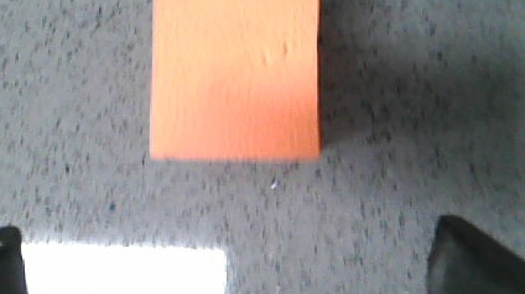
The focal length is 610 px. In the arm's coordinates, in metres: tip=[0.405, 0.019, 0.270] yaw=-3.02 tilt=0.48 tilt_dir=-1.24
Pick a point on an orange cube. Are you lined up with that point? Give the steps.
Orange cube: at (234, 90)
Where the gripper would land: (276, 210)
Error right in the picture ≈ -0.010 m
Error up in the picture ≈ 0.047 m
Picture right, in the arm's axes = (cos(yaw), sin(yaw)) = (cos(-3.02), sin(-3.02)) = (-0.993, -0.121)
Picture up, in the arm's axes = (-sin(yaw), cos(yaw)) = (0.121, -0.993)
Move = error right × picture right + error up × picture up = -0.010 × (-0.993, -0.121) + 0.047 × (0.121, -0.993) = (0.016, -0.045) m
Goal = tip + move = (0.405, 0.019) + (0.016, -0.045) = (0.421, -0.026) m
Length of the move = √(0.016² + (-0.045)²) = 0.048 m
Lined up (within 0.02 m)? 0.048 ≥ 0.02, so no
